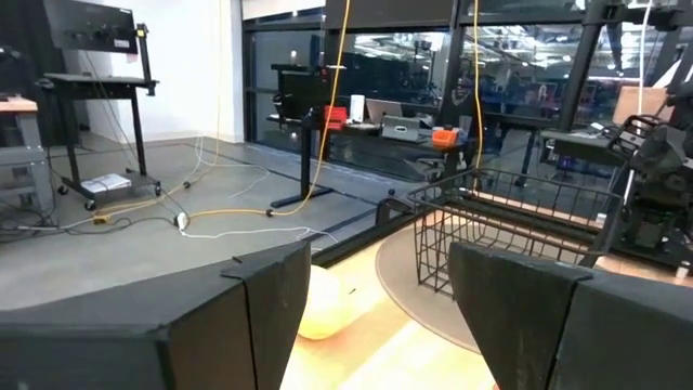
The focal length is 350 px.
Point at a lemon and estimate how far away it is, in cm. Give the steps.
Position in the image: (325, 309)
Opposite edges: (321, 339), (334, 275)
Size in pixels = sqrt((334 - 321)^2 + (339 - 275)^2) = 65 px
Real size: about 7.1 cm
Distance from the camera = focal length * real size / size in pixels = 350 * 7.1 / 65 = 38.2 cm
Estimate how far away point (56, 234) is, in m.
2.358
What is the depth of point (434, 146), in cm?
231.6
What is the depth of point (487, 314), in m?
0.087
